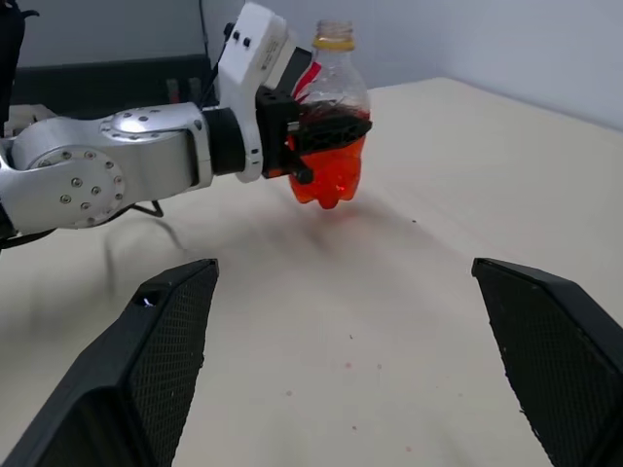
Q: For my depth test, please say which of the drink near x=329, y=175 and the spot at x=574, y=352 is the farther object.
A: In this photo, of the drink near x=329, y=175 and the spot at x=574, y=352, the more distant one is the drink near x=329, y=175.
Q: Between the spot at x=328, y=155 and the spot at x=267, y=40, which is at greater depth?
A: Between the spot at x=328, y=155 and the spot at x=267, y=40, the greater distance from the camera belongs to the spot at x=328, y=155.
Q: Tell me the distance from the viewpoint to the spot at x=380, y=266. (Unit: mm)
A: The distance from the camera to the spot at x=380, y=266 is 320 millimeters.
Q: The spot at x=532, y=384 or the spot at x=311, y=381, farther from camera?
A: Checking the spot at x=532, y=384 against the spot at x=311, y=381, the farther from the camera turns out to be the spot at x=311, y=381.
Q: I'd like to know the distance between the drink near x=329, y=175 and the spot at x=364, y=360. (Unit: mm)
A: The direct distance between the drink near x=329, y=175 and the spot at x=364, y=360 works out to 158 millimeters.
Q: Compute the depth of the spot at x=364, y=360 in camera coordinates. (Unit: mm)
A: The camera's distance to the spot at x=364, y=360 comes out to 243 millimeters.
